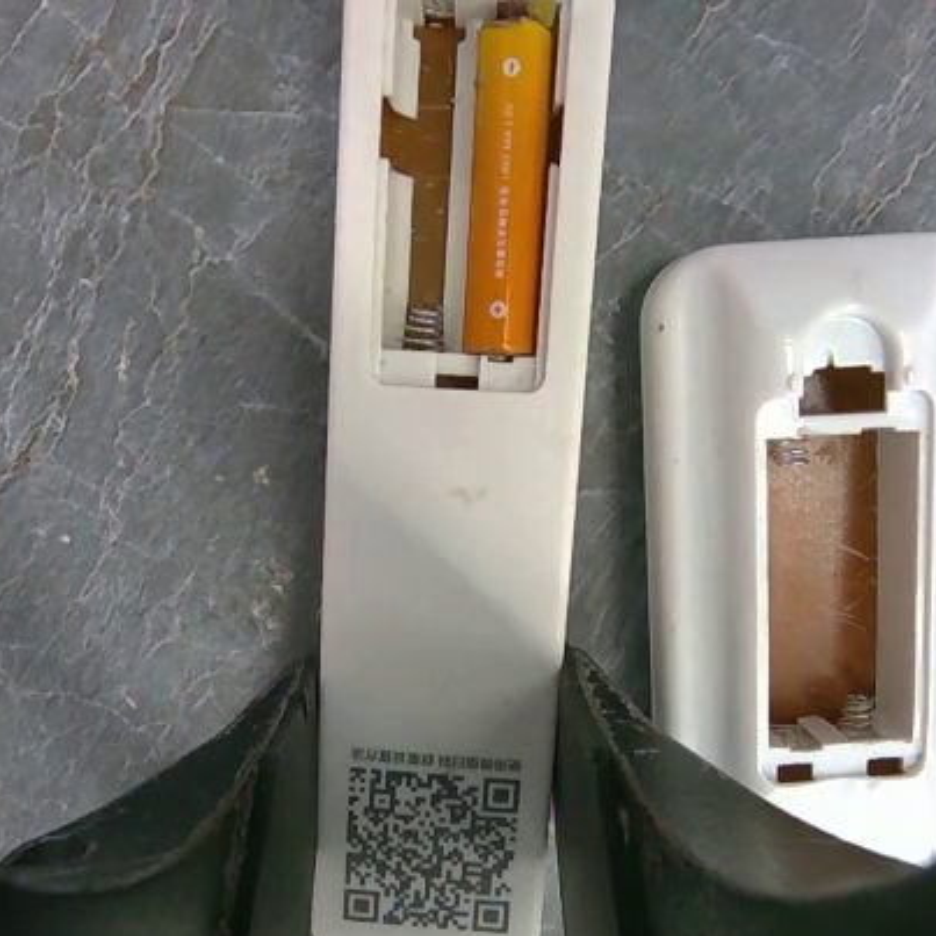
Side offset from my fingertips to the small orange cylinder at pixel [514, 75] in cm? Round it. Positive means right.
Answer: 1
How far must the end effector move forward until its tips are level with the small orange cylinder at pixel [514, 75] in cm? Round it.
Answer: 4
